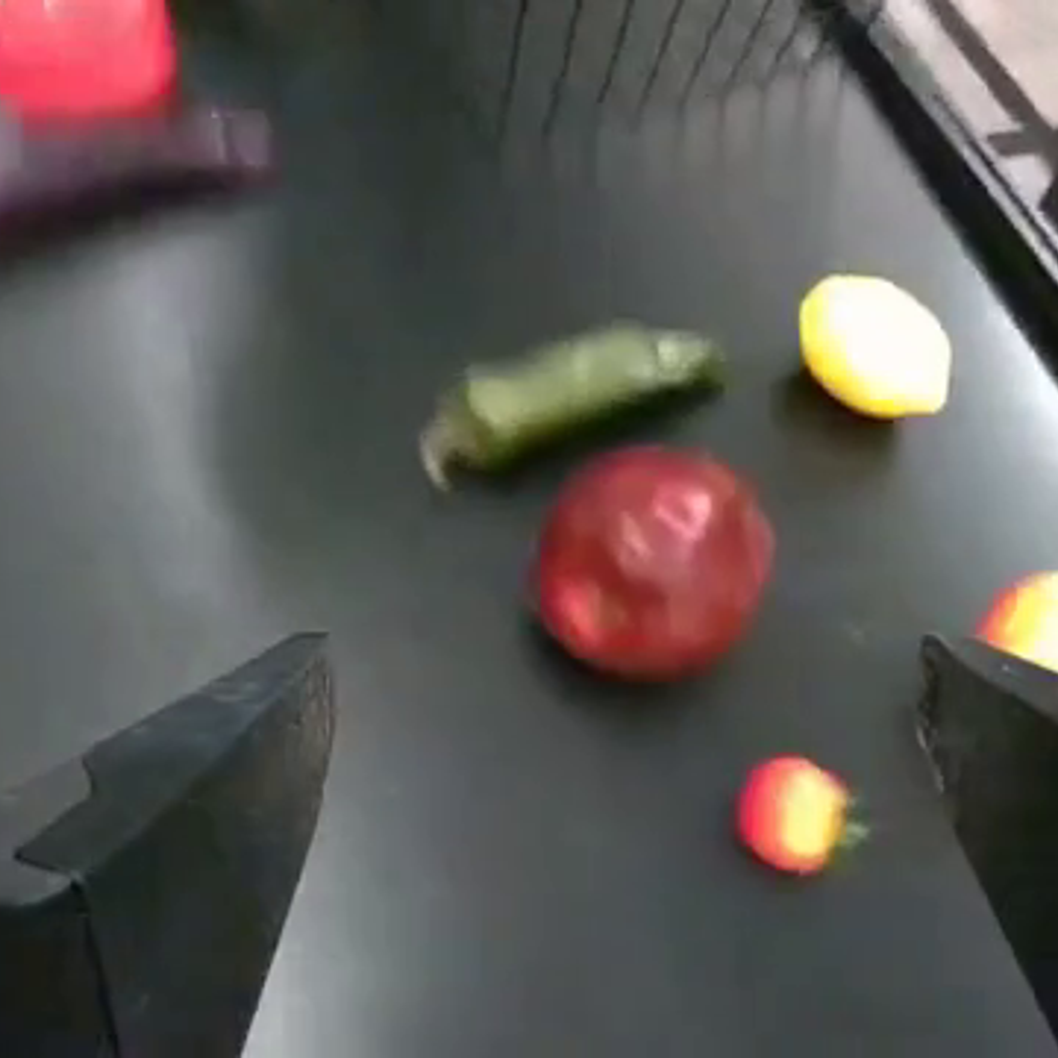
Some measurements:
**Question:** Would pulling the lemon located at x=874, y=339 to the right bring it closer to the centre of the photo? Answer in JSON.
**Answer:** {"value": "no"}

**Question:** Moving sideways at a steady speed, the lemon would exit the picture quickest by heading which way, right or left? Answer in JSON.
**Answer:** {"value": "right"}

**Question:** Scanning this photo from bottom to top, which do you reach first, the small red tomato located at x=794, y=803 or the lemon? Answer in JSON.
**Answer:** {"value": "the small red tomato"}

